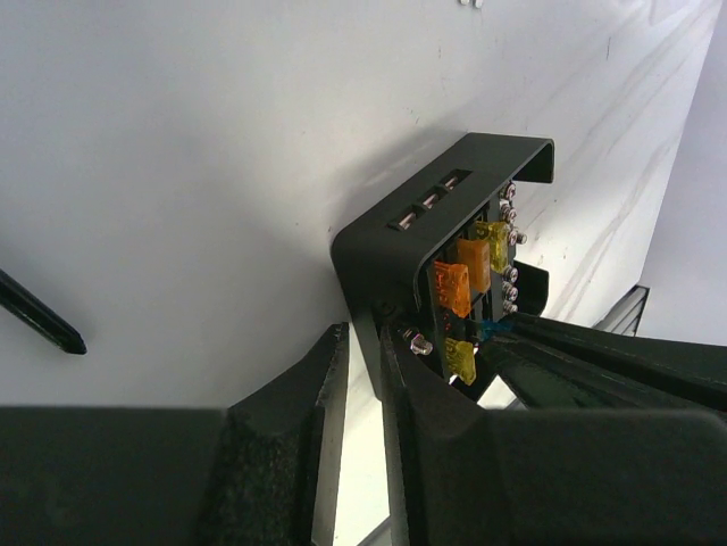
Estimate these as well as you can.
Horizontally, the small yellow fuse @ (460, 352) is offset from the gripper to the right.
